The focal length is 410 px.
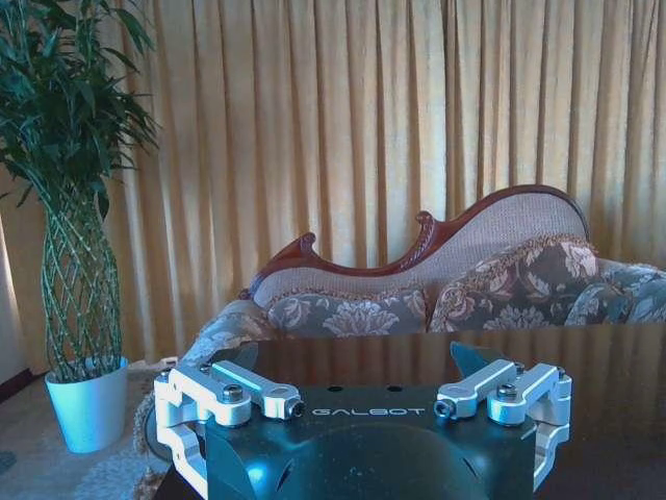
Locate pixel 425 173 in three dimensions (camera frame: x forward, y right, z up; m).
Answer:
(2.457, 0.540, 0.490)

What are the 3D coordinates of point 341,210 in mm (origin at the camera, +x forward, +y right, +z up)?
(2486, 42, 268)

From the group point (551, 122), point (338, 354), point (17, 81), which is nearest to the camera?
point (338, 354)

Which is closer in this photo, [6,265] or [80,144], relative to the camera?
[80,144]

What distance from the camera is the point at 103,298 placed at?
1883 mm

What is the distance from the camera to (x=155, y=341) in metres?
2.56

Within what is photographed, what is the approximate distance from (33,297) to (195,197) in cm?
114.1

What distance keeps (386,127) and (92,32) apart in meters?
1.52

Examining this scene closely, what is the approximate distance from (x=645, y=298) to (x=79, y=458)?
90.57 inches

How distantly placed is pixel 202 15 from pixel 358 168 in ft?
4.03

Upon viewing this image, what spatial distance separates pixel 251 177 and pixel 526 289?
5.286ft

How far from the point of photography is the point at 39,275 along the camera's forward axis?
7.754 feet

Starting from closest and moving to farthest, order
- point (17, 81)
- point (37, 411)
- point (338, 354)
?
point (338, 354) < point (17, 81) < point (37, 411)

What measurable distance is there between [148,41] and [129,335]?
5.541 feet

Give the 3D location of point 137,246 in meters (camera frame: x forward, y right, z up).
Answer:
(2.462, -1.187, 0.054)

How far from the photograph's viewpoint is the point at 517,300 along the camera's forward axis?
171.5 cm

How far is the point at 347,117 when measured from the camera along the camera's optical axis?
240.6 centimetres

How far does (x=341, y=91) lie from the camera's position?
2384mm

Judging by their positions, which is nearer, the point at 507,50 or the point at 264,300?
the point at 264,300

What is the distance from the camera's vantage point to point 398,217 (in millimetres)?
2500

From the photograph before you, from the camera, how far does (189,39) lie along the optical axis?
7.590 feet

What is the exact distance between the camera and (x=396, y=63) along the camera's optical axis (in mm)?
2368

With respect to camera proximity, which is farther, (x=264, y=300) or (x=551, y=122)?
(x=551, y=122)
